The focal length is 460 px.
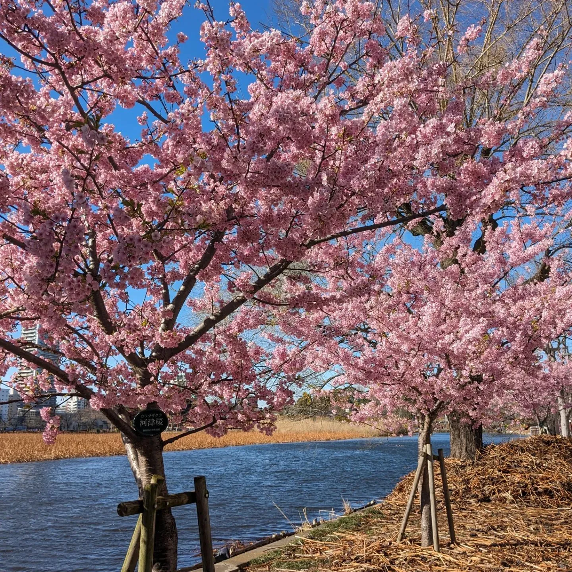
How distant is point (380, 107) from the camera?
15.6ft

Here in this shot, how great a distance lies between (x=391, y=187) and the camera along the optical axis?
5.06m

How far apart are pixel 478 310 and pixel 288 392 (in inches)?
123

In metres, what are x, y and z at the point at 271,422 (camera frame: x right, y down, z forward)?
(-0.18, 1.68, 5.68)

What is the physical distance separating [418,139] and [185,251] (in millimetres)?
3087

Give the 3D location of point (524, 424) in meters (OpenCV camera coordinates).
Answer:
(11.12, 6.45, 21.59)

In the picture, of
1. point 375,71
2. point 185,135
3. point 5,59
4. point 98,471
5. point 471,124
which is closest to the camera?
point 5,59

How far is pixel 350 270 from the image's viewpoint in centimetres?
808

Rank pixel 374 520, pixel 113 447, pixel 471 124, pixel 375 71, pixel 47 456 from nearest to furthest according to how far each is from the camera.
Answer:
1. pixel 374 520
2. pixel 375 71
3. pixel 471 124
4. pixel 47 456
5. pixel 113 447

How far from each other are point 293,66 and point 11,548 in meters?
9.85

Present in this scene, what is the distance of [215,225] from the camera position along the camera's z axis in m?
4.40

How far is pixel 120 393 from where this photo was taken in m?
4.34

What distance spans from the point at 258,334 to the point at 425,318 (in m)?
6.01

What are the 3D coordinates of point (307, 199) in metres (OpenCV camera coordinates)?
(0.21, -0.83, 4.45)

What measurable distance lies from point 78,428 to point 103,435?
21.0 meters

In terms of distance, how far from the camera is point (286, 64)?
218 inches

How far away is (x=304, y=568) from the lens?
16.0ft

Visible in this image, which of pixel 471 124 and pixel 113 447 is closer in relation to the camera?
pixel 471 124

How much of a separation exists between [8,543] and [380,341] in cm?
836

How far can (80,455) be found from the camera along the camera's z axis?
90.0 feet

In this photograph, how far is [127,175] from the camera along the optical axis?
190 inches

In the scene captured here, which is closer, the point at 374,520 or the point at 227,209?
the point at 227,209

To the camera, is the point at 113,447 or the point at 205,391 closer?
the point at 205,391
